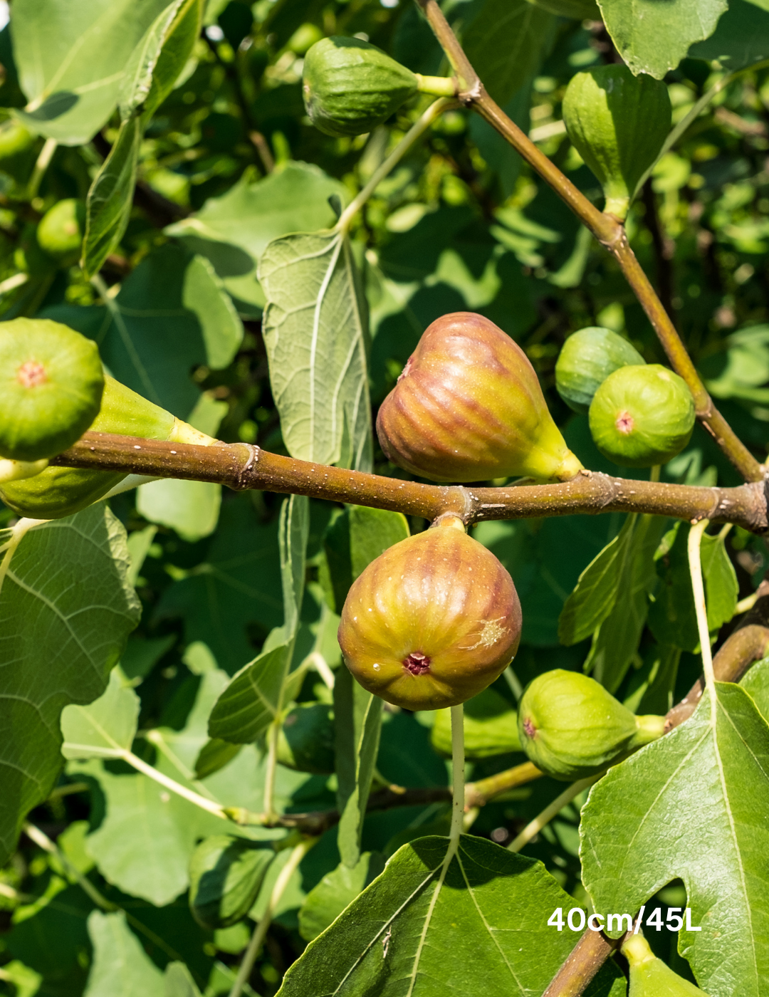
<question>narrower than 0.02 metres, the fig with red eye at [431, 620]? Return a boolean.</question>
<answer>false</answer>
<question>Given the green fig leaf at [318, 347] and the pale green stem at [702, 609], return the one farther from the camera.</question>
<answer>green fig leaf</answer>
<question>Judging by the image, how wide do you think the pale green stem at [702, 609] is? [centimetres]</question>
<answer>0.3</answer>
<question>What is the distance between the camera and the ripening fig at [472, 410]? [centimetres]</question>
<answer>37.9</answer>
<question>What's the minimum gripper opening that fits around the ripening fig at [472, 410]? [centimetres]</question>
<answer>4.3</answer>
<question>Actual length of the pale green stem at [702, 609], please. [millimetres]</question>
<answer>57</answer>
